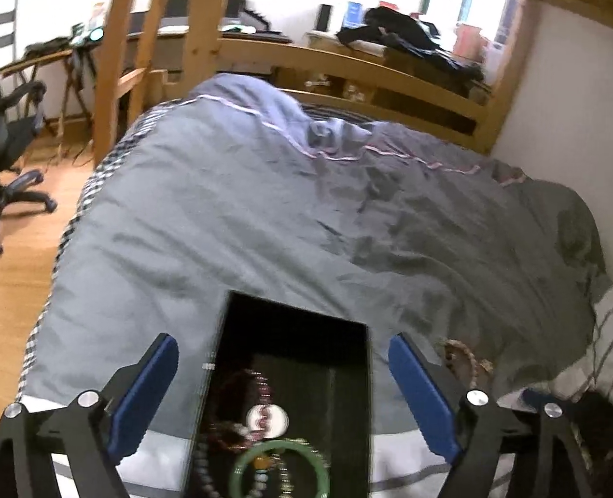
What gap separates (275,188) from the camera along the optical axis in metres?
0.390

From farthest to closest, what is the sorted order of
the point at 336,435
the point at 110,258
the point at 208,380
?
the point at 110,258 → the point at 336,435 → the point at 208,380

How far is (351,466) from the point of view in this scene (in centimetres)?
17.1

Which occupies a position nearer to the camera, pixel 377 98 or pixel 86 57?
pixel 377 98

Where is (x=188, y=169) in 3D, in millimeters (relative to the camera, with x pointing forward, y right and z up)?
(331, -141, 97)

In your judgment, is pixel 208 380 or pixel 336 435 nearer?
pixel 208 380

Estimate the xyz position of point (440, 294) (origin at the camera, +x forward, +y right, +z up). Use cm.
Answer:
(35.2, 17.3, -5.6)

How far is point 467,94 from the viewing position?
3.078 ft

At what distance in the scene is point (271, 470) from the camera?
178 millimetres

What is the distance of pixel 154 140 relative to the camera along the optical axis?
345 millimetres

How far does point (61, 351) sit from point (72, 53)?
64.50 inches

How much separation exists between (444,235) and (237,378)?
1.266 feet

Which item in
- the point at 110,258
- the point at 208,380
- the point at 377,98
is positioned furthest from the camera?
the point at 377,98

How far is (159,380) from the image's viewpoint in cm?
8.9

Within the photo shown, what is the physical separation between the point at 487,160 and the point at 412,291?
67.7 centimetres

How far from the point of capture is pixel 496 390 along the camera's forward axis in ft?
0.901

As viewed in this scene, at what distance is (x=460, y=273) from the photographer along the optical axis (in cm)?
38.2

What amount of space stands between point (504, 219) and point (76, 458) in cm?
67.9

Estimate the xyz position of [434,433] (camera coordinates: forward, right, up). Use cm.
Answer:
(7.4, 4.1, -5.7)

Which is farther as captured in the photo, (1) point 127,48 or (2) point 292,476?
(1) point 127,48

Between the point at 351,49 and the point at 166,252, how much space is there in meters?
1.212

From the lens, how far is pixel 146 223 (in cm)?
26.6

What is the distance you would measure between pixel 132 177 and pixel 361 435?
346 mm
